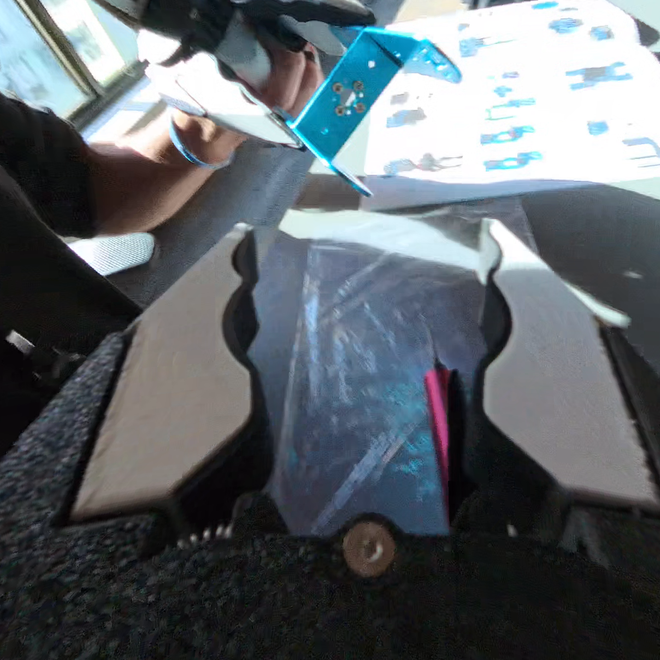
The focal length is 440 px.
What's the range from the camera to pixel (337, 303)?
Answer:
~33.0 centimeters
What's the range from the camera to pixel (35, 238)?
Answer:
~32.0 centimeters
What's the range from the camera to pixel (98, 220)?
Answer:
~42.5 centimeters
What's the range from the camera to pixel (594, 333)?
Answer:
~8.4 centimeters
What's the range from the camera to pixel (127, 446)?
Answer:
~7.4 centimeters
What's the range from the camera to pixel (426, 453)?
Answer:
~25.1 centimeters
